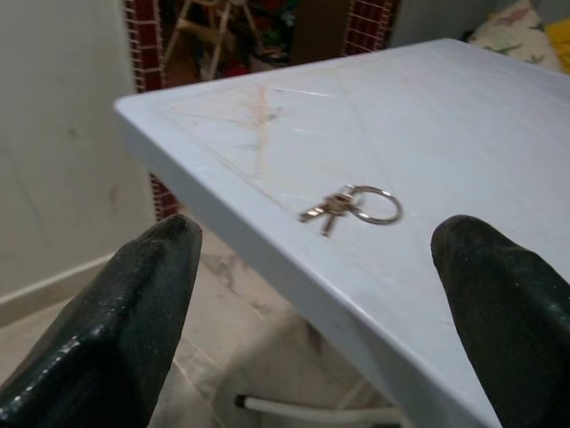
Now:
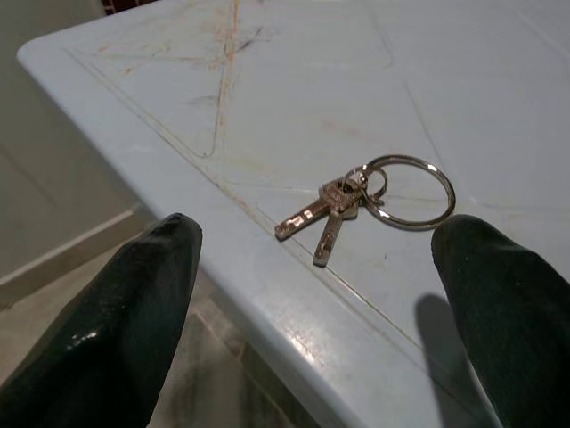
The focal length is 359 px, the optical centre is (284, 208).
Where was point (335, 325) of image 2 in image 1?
[334, 261]
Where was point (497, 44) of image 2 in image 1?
[434, 134]
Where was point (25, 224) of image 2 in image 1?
[17, 255]
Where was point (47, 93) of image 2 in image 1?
[141, 131]
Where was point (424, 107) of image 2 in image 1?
[386, 164]
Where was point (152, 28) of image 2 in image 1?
[206, 99]
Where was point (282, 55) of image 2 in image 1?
[296, 126]
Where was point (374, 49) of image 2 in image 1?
[356, 129]
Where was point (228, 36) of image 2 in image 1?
[259, 110]
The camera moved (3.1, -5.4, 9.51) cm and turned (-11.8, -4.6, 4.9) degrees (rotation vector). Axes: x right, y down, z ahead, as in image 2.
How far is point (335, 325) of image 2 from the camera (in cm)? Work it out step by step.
In image 1: (334, 261)
Lens distortion: small
Without the rotation = (334, 261) rotated by (11.8, 4.6, -4.9) degrees = (365, 181)
Disparity in y = 181 - 325 = -144 px
Pixels from centre = 181 - 208 = -27 px
Depth = (focal length * move down - pixels from centre * move ahead) / disparity = (359 * (-5.4) - (-27) * 9.51) / (-144) = (-1938.6 - (-256.77)) / (-144) = -1681.83 / (-144) = 11.7 cm
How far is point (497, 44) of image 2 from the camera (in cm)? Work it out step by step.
In image 1: (434, 134)
Lens distortion: small
Without the rotation = (434, 134) rotated by (11.8, 4.6, -4.9) degrees = (471, 32)
Disparity in x = 471 - 497 = -26 px
Pixels from centre = 471 - 284 = 187 px
Depth = (focal length * move right - pixels from centre * move ahead) / disparity = (359 * 3.1 - 187 * 9.51) / (-26) = (1112.9 - 1778.37) / (-26) = -665.47 / (-26) = 25.6 cm
